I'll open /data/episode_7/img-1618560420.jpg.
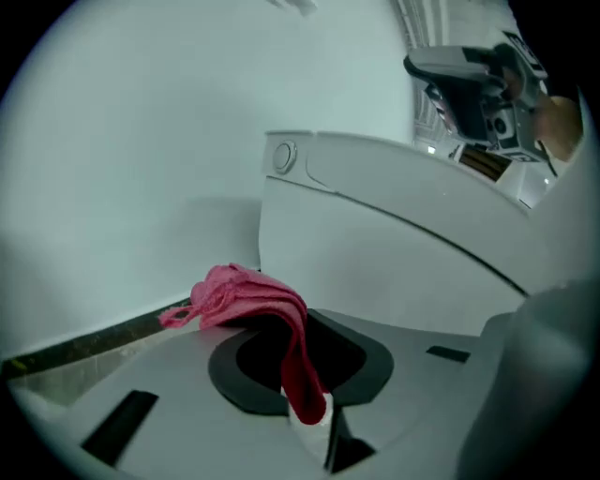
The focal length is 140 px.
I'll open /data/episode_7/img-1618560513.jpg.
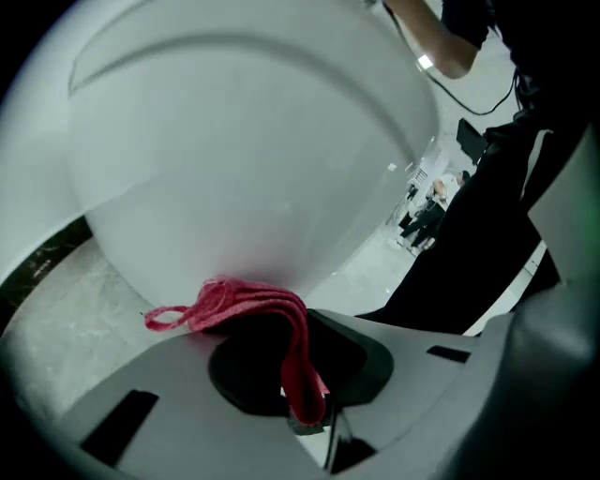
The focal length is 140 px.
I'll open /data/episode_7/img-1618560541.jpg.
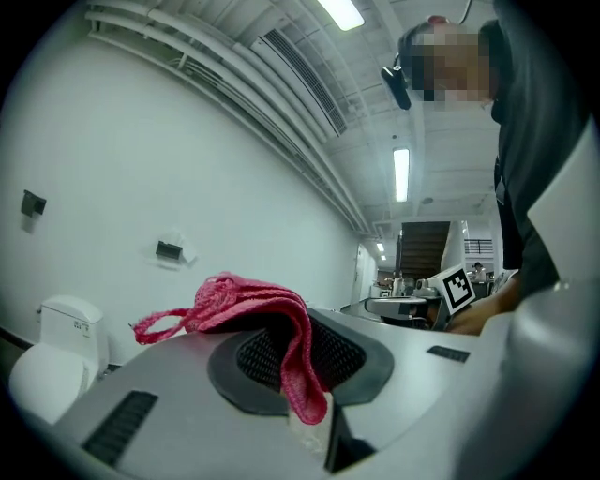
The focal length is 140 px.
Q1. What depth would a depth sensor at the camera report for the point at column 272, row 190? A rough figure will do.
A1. 150 cm

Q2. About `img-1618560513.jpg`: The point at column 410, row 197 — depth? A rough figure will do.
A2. 273 cm

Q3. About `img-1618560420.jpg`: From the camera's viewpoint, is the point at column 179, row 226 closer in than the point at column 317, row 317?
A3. no

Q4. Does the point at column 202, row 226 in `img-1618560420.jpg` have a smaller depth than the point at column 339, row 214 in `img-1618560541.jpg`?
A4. yes

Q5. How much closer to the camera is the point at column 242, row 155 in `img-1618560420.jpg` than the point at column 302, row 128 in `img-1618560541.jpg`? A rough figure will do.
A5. 91 cm

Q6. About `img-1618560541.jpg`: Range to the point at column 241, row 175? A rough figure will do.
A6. 120 cm

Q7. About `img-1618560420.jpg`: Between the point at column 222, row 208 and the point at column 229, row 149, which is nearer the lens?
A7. the point at column 229, row 149

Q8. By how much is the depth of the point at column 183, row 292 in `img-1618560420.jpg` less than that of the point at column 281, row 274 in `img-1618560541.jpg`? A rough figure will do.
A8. 133 cm

